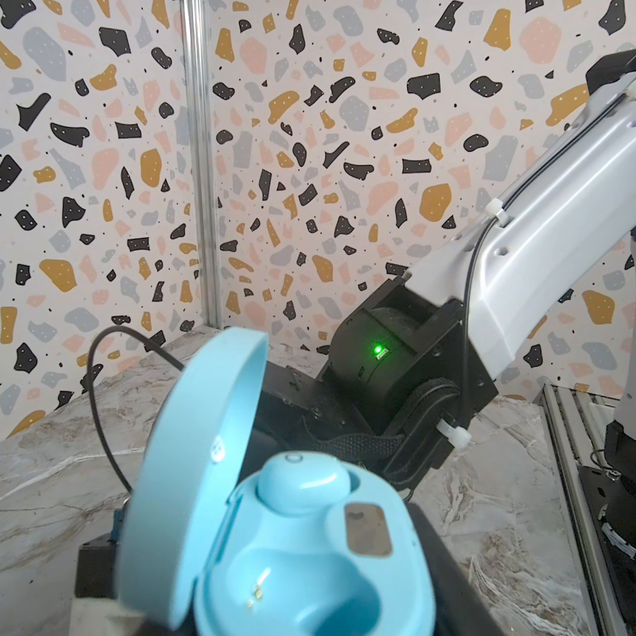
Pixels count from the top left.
Looking at this picture, how long is the seated blue earbud at x=300, y=478?
It's 21 mm long.
What's the depth of the empty socket at x=295, y=574 in this frame?
Somewhere near 68 mm.
I'm wondering how far the seated blue earbud at x=300, y=478 is from the empty socket at x=295, y=574.
Looks like 17 mm.
